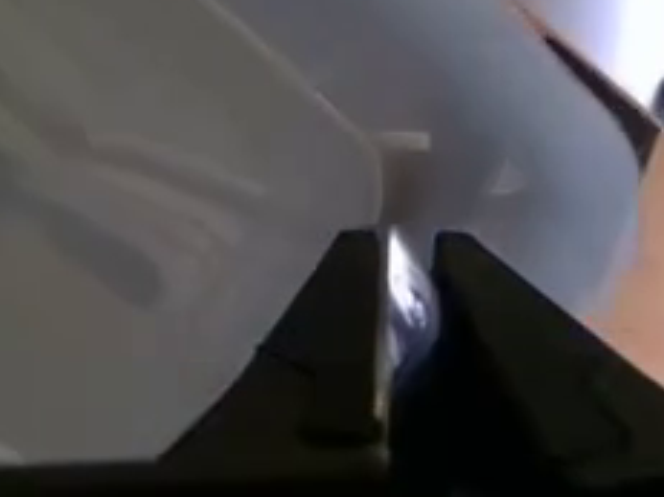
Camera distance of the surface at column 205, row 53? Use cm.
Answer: Close to 23 centimetres.
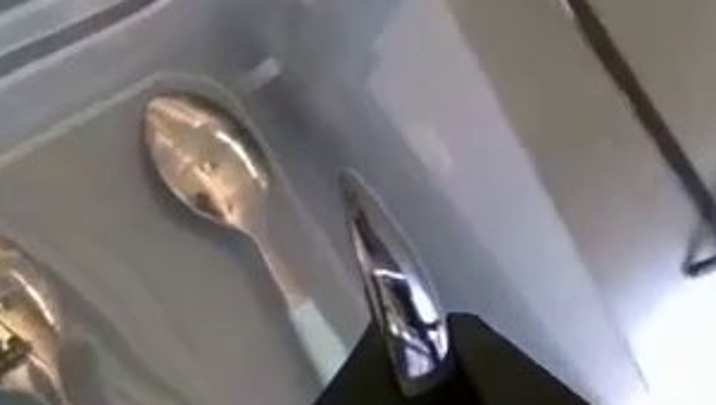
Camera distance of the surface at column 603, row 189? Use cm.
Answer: Close to 163 centimetres.
